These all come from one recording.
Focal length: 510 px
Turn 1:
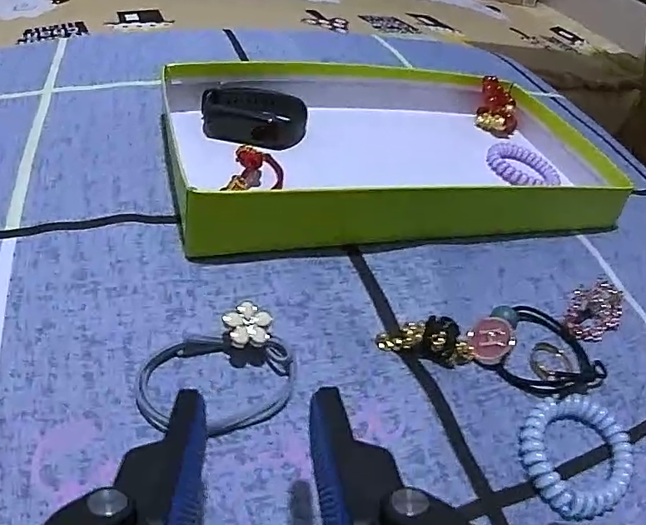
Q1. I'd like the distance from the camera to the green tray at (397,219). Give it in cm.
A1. 23.6

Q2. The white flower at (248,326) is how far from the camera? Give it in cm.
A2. 17.9

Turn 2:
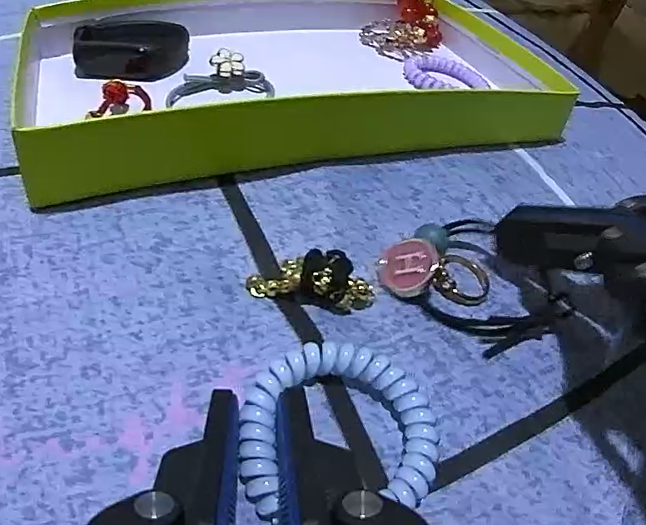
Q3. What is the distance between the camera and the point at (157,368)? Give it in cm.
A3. 13.3

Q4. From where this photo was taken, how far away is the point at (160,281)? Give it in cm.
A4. 15.5

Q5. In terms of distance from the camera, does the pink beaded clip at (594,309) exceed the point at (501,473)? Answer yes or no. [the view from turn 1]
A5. Yes

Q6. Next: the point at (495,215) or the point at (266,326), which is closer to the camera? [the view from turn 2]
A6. point at (266,326)

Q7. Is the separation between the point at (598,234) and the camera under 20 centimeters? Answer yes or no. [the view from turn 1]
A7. No

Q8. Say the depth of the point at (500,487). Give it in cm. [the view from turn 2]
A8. 12.4

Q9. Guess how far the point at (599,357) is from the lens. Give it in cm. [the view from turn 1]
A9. 21.6

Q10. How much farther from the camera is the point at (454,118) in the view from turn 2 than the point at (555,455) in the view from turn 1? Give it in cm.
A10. 5.2

